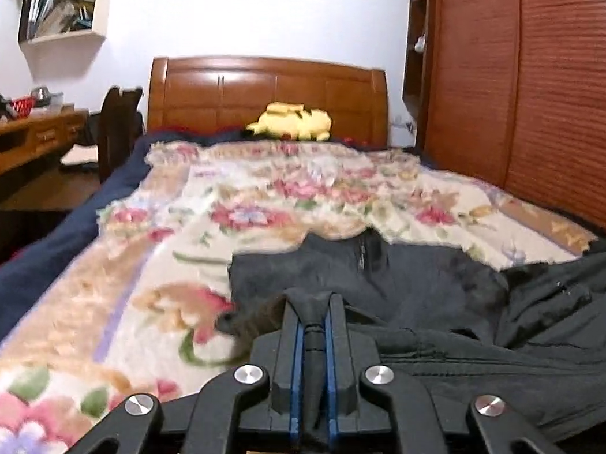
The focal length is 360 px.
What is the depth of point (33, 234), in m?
1.004
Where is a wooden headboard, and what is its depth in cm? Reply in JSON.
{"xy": [200, 95], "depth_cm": 183.2}
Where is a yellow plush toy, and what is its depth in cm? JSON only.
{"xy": [283, 121], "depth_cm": 180.8}
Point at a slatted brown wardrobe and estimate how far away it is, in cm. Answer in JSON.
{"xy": [553, 79], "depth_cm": 99.5}
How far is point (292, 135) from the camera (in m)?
1.801
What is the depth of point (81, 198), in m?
1.081
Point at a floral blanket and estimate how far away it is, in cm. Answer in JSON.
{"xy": [126, 321], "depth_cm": 42.8}
